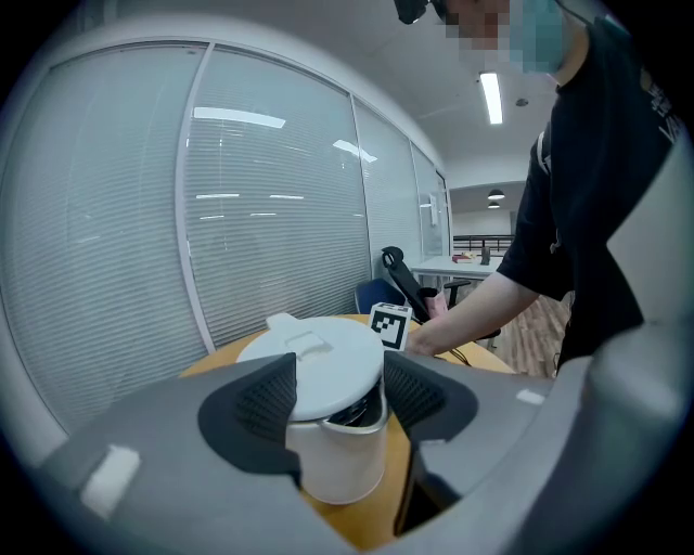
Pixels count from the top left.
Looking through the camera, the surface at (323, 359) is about 121 mm away.
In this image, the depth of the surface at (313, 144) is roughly 806 mm.
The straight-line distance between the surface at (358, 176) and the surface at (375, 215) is 327 mm.
